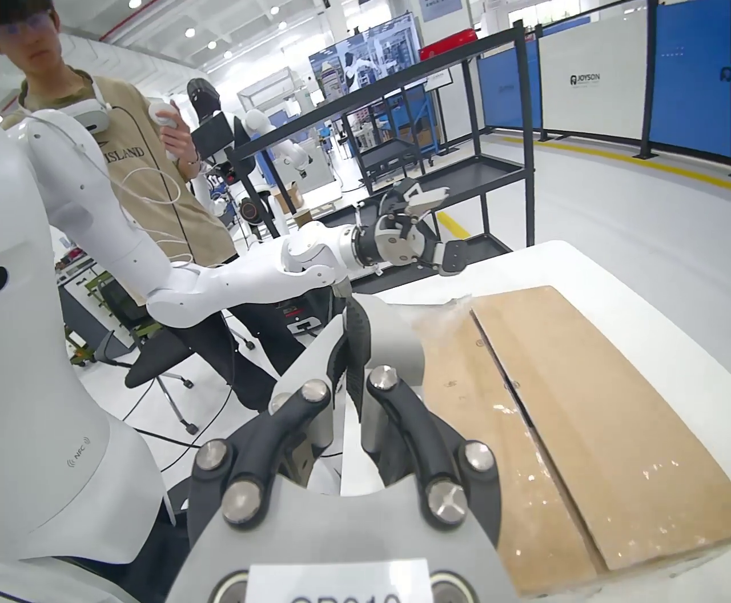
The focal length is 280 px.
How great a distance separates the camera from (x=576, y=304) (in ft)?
1.763

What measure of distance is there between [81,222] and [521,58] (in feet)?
3.070

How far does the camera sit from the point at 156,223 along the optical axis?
0.738 m

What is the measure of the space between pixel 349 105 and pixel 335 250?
0.460 meters

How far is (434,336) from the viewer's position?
388 millimetres

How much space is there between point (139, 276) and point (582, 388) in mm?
640

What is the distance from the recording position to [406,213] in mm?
348

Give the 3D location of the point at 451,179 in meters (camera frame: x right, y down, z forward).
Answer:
(0.310, -0.414, 0.920)

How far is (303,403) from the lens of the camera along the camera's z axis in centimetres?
8.1

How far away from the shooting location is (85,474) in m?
0.317

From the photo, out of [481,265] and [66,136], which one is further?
[481,265]

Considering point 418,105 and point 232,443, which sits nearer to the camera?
point 232,443

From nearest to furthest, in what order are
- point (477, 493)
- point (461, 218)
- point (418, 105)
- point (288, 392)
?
point (477, 493) → point (288, 392) → point (461, 218) → point (418, 105)

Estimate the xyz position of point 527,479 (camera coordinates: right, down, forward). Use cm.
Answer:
(14.1, 14.9, 22.8)

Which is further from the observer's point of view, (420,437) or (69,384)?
(69,384)

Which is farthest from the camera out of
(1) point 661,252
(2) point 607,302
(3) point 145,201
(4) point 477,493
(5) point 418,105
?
(5) point 418,105

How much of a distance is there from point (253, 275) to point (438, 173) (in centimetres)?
81.8

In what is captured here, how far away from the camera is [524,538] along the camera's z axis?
201mm

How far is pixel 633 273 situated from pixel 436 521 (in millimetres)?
1637

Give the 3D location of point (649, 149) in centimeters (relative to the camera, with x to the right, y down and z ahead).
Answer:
(204.0, -108.1, 175.3)

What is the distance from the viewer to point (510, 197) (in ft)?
6.608

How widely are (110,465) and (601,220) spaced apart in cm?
215.3

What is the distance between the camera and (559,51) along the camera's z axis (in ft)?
6.582
